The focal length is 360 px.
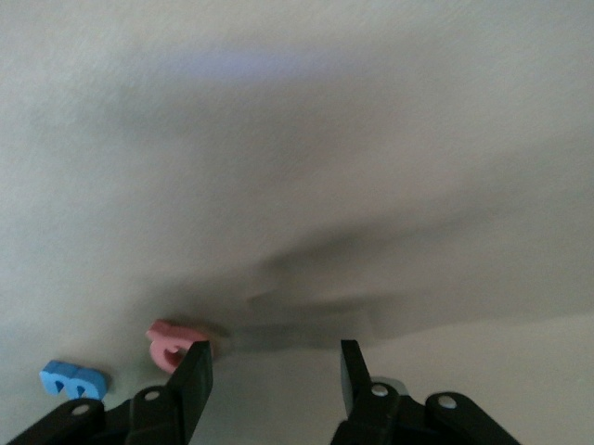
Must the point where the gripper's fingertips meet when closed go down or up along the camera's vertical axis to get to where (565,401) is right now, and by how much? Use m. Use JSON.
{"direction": "down", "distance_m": 0.031}

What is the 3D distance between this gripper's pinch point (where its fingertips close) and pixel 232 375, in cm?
5.8

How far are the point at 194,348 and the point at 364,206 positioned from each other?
0.089 meters

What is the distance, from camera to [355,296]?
0.164m

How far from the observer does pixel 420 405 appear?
0.367ft

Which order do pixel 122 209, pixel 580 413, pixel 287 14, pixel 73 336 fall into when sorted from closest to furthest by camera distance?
1. pixel 287 14
2. pixel 122 209
3. pixel 580 413
4. pixel 73 336

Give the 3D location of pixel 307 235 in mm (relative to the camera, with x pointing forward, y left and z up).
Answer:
(151, -4, -5)

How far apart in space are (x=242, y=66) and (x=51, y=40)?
0.225ft

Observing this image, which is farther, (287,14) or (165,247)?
(165,247)

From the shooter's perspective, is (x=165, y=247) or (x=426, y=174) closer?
(x=426, y=174)

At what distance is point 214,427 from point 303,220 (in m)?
0.173

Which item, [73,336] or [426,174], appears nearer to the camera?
[426,174]

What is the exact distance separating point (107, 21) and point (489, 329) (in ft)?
0.643

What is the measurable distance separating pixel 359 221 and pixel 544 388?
134 mm

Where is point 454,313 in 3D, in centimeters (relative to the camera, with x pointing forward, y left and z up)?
(16.1, -7.0, -4.1)

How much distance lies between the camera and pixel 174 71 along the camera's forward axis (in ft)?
0.409

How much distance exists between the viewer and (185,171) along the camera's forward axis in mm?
144

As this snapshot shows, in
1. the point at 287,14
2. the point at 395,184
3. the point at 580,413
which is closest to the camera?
the point at 287,14

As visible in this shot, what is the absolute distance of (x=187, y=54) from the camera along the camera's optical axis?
12.1 cm

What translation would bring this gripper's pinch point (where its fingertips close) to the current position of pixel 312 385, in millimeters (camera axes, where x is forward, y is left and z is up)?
(37, -18, -31)

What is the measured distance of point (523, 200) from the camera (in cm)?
13.1

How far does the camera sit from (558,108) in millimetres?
114

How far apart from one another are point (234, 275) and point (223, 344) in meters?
0.049

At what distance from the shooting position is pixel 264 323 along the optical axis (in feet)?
0.593

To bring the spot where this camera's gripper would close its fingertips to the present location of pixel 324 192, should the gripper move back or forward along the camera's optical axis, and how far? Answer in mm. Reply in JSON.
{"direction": "back", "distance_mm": 24}

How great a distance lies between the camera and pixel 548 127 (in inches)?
4.61

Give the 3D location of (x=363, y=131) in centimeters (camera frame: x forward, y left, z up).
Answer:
(12.6, -2.3, 3.3)
